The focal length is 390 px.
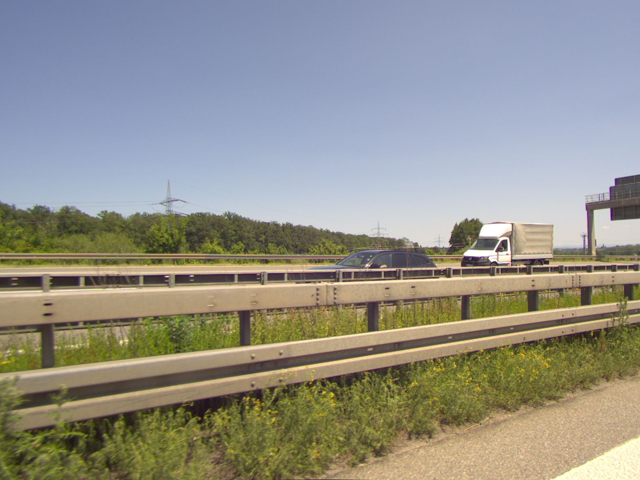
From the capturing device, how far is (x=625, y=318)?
5.66m

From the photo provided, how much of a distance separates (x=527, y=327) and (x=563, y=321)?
0.76 m

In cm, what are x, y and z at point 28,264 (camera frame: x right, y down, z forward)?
(-1532, 123, 2098)

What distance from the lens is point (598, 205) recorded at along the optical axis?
50894 millimetres

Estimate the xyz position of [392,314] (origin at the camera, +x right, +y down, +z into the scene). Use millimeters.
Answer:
(1191, 1174, 6449)

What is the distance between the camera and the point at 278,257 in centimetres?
3297

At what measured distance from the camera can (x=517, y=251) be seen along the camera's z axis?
24.9m

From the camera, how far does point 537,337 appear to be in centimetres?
453

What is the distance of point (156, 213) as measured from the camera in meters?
28.8

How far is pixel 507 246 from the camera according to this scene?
2444 centimetres

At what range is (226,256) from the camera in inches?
1228

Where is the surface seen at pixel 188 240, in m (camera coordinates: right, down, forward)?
(-10.23, 0.06, 30.71)

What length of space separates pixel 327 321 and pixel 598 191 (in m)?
59.7

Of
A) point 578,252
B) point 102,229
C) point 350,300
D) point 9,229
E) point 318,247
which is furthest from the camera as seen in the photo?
point 578,252

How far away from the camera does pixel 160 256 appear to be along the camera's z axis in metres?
28.6

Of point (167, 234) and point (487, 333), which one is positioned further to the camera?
point (167, 234)

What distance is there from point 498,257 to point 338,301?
23.3 metres

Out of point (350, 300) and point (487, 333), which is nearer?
point (350, 300)

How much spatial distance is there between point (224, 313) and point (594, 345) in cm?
502

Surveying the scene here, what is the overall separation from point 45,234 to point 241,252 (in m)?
12.7

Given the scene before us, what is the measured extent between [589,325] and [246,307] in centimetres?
462

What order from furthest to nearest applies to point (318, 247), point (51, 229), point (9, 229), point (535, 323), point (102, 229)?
point (318, 247) > point (102, 229) > point (51, 229) > point (9, 229) > point (535, 323)

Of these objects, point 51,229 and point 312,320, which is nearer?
point 312,320
